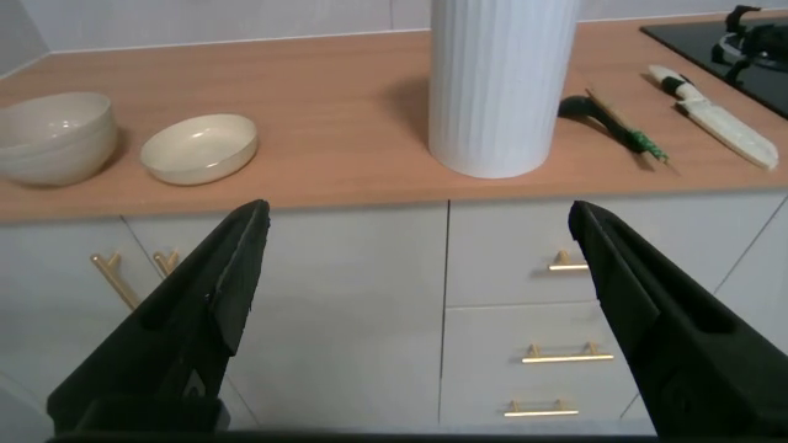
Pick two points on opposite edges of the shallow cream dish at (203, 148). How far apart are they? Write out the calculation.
Actual span: about 12.6 cm
Opposite edges: (147, 168), (256, 131)
Span in the image = sqrt((256 - 147)^2 + (168 - 131)^2) = 115 px
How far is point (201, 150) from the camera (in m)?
0.493
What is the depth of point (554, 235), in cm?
48.5
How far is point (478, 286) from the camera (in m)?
0.550
